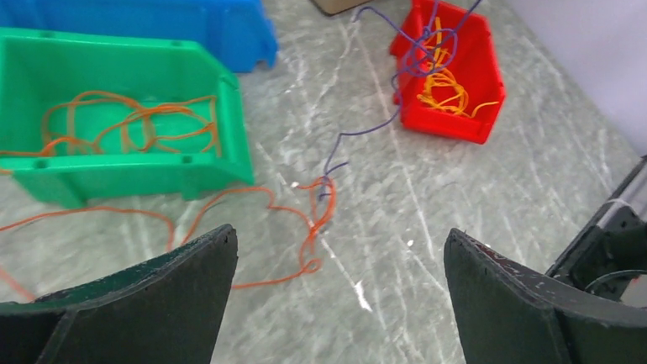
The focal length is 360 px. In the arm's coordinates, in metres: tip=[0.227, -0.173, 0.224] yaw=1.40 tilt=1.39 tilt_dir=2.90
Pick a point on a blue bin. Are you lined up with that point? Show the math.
Blue bin: pixel (213, 17)
Going straight down, the gripper lands at: (266, 313)
Offset right in the picture ≈ -0.090 m
Offset up in the picture ≈ 0.231 m
Picture right, in the arm's axes = (cos(yaw), sin(yaw)) = (cos(1.40), sin(1.40)) = (0.170, 0.985)
Picture up, in the arm's axes = (-sin(yaw), cos(yaw)) = (-0.985, 0.170)
Move = offset right × picture right + offset up × picture up = -0.090 × (0.170, 0.985) + 0.231 × (-0.985, 0.170) = (-0.243, -0.049) m
Goal = tip + move = (0.227, -0.173) + (-0.243, -0.049) = (-0.016, -0.222) m
Length of the move = √((-0.243)² + (-0.049)²) = 0.248 m
Lined up (within 0.02 m)? 0.248 ≥ 0.02, so no
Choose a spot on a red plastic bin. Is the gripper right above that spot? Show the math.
Red plastic bin: pixel (473, 67)
Going straight down, the gripper lands at: (266, 313)
Offset right in the picture ≈ 0.236 m
Offset up in the picture ≈ 0.336 m
Picture right, in the arm's axes = (cos(yaw), sin(yaw)) = (cos(1.40), sin(1.40)) = (0.170, 0.985)
Picture up, in the arm's axes = (-sin(yaw), cos(yaw)) = (-0.985, 0.170)
Move = offset right × picture right + offset up × picture up = 0.236 × (0.170, 0.985) + 0.336 × (-0.985, 0.170) = (-0.291, 0.290) m
Goal = tip + move = (0.227, -0.173) + (-0.291, 0.290) = (-0.064, 0.117) m
Length of the move = √((-0.291)² + 0.290²) = 0.411 m
Lined up (within 0.02 m)? 0.411 ≥ 0.02, so no
